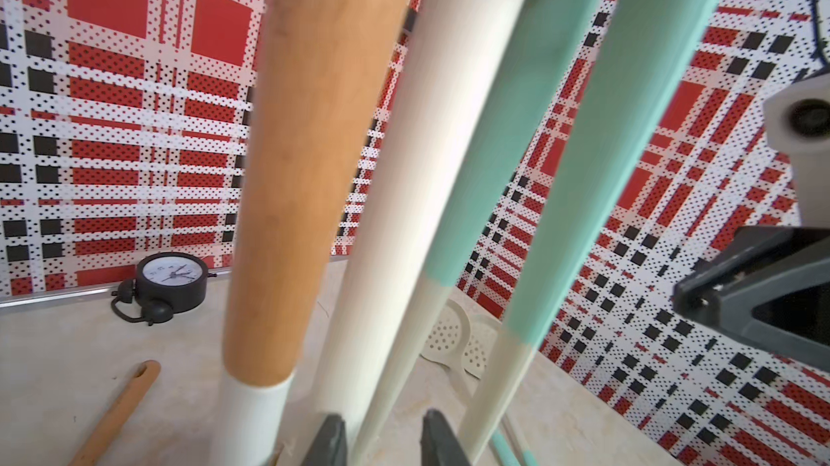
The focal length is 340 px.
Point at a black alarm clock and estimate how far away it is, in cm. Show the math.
Position in the image: (166, 289)
Endpoints: (144, 258), (173, 315)
Span in the image = sqrt((173 - 144)**2 + (315 - 258)**2) = 64 px
Real span ~ 9.0 cm
Distance = focal length * real span / span in the image = 340 * 9.0 / 64 = 47.8 cm
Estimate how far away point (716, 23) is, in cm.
53.0
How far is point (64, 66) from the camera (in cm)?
35.9
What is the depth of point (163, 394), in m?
0.36
